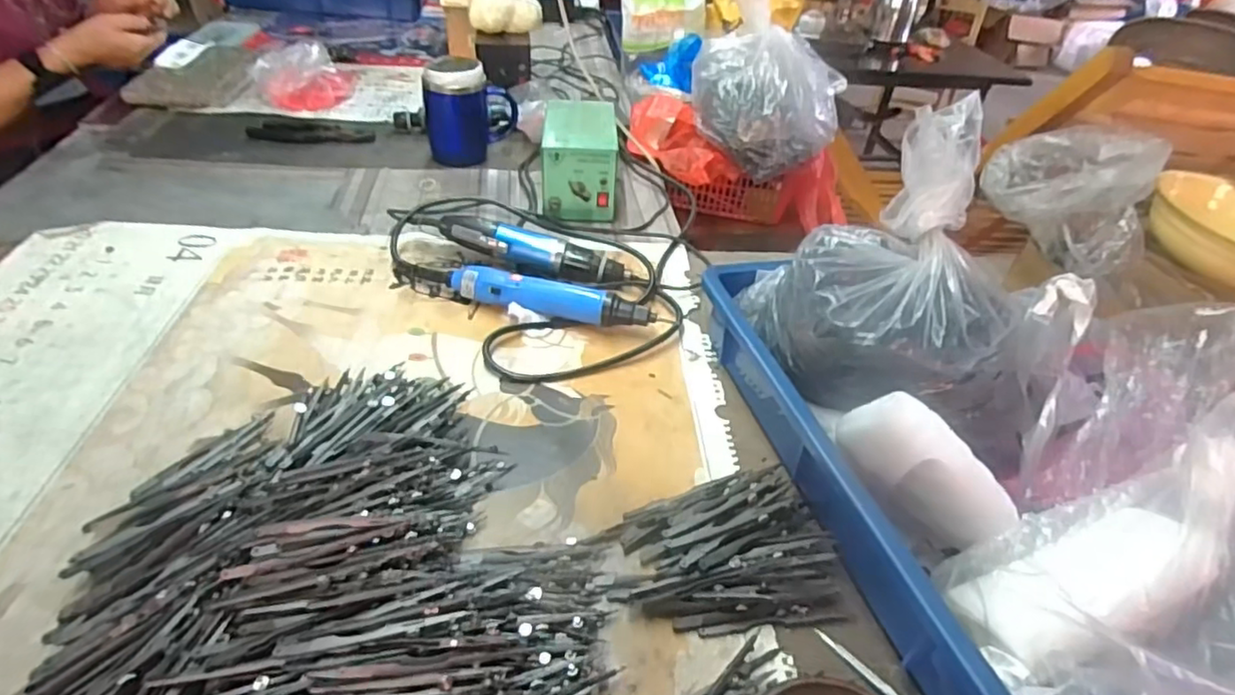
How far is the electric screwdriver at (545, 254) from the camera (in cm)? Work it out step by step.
Edges: (438, 229), (631, 278)
Actual span across the view ≈ 21.4 cm
Span in pixels = √((631 − 438)² + (278 − 229)²) = 199 px
Focal length ≈ 640 px
Distance = focal length × actual span / span in pixels = 640 × 21.4 / 199 = 68.8 cm
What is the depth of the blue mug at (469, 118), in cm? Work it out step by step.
Edges: (470, 58), (470, 167)
Actual span across the view ≈ 14.8 cm
Span in pixels = 167 − 58 = 109 px
Distance = focal length × actual span / span in pixels = 640 × 14.8 / 109 = 86.9 cm
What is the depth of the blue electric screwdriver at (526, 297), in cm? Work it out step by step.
Edges: (394, 267), (656, 320)
Actual span across the view ≈ 27.0 cm
Span in pixels = √((656 − 394)² + (320 − 267)²) = 267 px
Distance = focal length × actual span / span in pixels = 640 × 27.0 / 267 = 64.7 cm
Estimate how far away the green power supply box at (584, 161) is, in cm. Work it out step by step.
Edges: (580, 100), (578, 221)
Actual span across the view ≈ 15.3 cm
Span in pixels = √((580 − 578)² + (221 − 100)²) = 121 px
Distance = focal length × actual span / span in pixels = 640 × 15.3 / 121 = 80.9 cm
